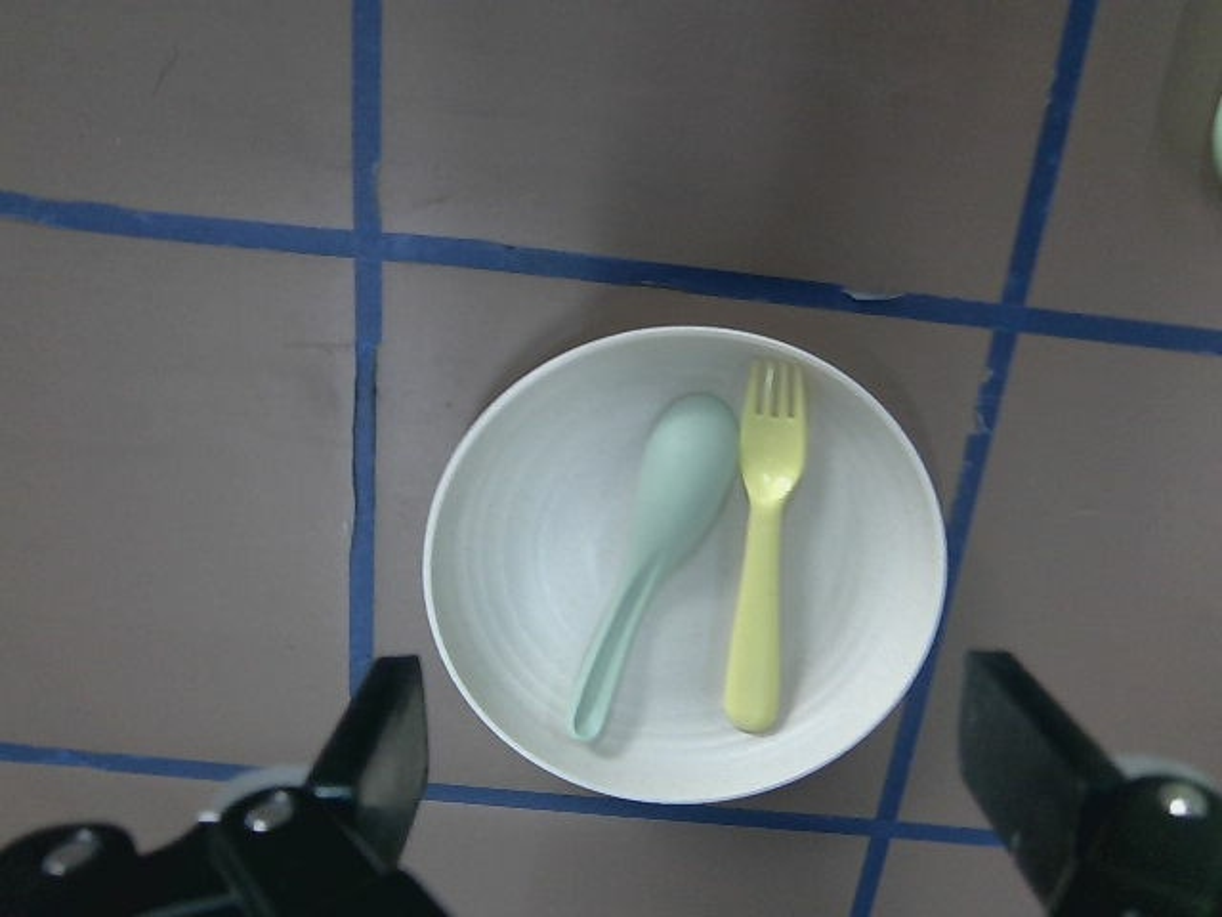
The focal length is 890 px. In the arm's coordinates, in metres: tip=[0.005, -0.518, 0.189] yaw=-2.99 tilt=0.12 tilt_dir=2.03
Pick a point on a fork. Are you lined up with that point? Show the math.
Fork: at (770, 440)
Going straight down, the gripper lands at: (649, 401)
Error right in the image ≈ 0.045 m
Error up in the image ≈ -0.013 m
Image right, in the arm's axes = (cos(yaw), sin(yaw)) = (cos(-2.99), sin(-2.99)) = (-0.989, -0.151)
Image up, in the arm's axes = (-sin(yaw), cos(yaw)) = (0.151, -0.989)
Move = error right · image right + error up · image up = 0.045 · (-0.989, -0.151) + (-0.013) · (0.151, -0.989) = (-0.046, 0.006) m
Target = tip + move = (0.005, -0.518) + (-0.046, 0.006) = (-0.041, -0.512) m
Distance to move = √((-0.046)² + 0.006²) = 0.046 m
Lined up (within 0.02 m)? 0.046 ≥ 0.02, so no
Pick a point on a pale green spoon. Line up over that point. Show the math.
Pale green spoon: at (690, 463)
Going straight down, the gripper lands at: (649, 401)
Error right in the image ≈ 0.014 m
Error up in the image ≈ -0.019 m
Image right, in the arm's axes = (cos(yaw), sin(yaw)) = (cos(-2.99), sin(-2.99)) = (-0.989, -0.151)
Image up, in the arm's axes = (-sin(yaw), cos(yaw)) = (0.151, -0.989)
Move = error right · image right + error up · image up = 0.014 · (-0.989, -0.151) + (-0.019) · (0.151, -0.989) = (-0.017, 0.017) m
Target = tip + move = (0.005, -0.518) + (-0.017, 0.017) = (-0.012, -0.501) m
Distance to move = √((-0.017)² + 0.017²) = 0.024 m
Lined up already (within 0.02 m)? 0.024 ≥ 0.02, so no
